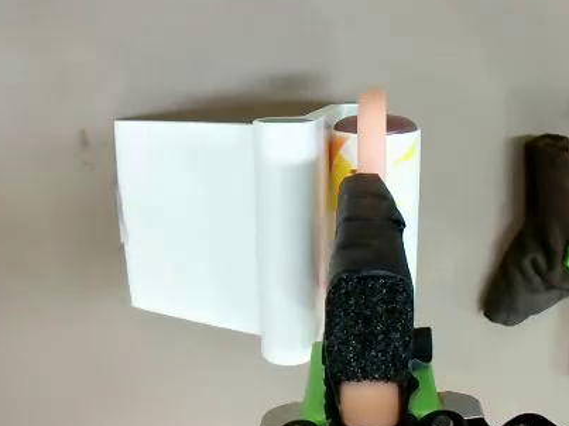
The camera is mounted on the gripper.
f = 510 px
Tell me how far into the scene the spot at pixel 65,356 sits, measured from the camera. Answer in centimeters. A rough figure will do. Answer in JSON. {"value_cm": 26}
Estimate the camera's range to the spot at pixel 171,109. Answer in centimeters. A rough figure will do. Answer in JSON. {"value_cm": 27}
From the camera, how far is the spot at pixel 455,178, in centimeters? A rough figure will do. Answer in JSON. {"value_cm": 37}
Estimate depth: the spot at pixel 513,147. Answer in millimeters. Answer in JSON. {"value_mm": 383}
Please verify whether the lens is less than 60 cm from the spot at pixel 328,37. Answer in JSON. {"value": true}
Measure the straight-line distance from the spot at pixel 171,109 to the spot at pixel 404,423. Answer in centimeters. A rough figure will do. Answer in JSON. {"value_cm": 21}
